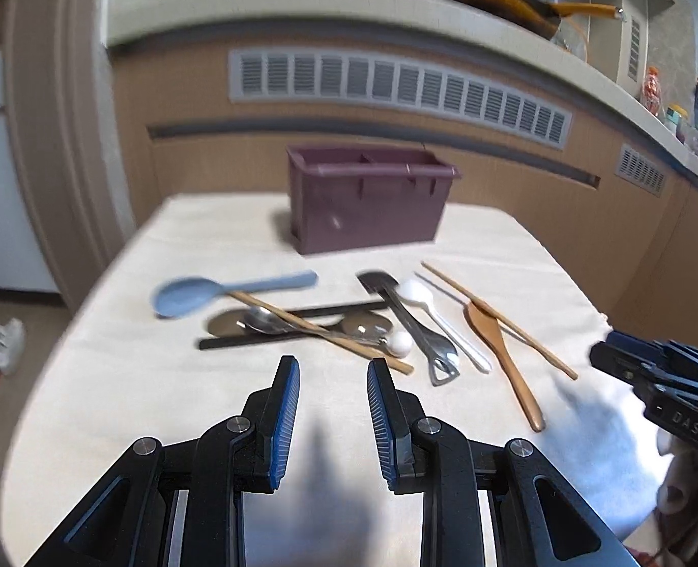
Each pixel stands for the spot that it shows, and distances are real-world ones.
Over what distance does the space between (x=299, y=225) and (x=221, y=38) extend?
31.2 centimetres

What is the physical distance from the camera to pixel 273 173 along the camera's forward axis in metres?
0.458

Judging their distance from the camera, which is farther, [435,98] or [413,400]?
[435,98]

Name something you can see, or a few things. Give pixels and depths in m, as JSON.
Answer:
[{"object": "purple bin", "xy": [366, 208], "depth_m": 0.327}, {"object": "blue spoon", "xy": [187, 294], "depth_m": 0.246}, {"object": "cloth-covered table", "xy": [137, 396], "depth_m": 0.174}]

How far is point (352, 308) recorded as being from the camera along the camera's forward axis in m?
0.280

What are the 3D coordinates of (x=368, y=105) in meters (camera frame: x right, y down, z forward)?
(0.032, -0.260, 0.405)

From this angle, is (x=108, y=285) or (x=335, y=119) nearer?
(x=108, y=285)

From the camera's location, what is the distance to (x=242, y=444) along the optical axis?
0.230 feet

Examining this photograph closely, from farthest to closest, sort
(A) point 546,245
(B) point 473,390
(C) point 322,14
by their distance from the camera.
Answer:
(A) point 546,245, (C) point 322,14, (B) point 473,390

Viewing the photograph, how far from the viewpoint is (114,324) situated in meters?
0.216

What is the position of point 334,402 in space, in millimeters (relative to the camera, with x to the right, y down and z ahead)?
(-9, 81, 203)

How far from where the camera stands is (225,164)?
437mm

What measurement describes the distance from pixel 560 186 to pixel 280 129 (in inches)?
21.40

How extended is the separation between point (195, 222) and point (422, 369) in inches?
12.88

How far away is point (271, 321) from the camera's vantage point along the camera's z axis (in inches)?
9.72

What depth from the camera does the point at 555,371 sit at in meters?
0.241

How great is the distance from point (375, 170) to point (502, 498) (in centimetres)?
28.5

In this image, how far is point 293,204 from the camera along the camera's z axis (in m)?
0.339
